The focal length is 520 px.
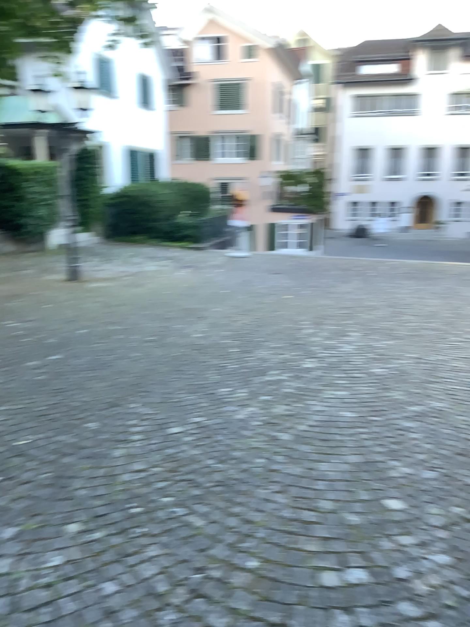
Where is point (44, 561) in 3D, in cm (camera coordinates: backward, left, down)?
(-205, 74, 99)

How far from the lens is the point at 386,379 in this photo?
14.9 ft

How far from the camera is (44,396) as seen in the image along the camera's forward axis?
12.8 feet

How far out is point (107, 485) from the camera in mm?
2631

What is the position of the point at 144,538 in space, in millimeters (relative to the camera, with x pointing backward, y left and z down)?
(-2189, 374, 970)

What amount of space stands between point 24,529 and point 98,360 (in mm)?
2684

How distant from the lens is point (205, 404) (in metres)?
3.84

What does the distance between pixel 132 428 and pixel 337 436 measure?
131 centimetres

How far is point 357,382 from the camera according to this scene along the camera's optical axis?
445cm

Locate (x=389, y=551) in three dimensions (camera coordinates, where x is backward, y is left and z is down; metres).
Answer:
(-2.14, -0.64, 1.00)

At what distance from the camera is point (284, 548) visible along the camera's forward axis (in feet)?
7.01

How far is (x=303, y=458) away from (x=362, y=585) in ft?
3.48

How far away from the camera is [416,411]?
3.79 m

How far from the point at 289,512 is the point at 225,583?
562mm

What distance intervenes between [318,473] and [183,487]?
2.39 feet

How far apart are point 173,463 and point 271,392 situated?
142cm

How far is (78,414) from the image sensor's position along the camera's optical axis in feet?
11.8

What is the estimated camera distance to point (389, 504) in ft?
8.22
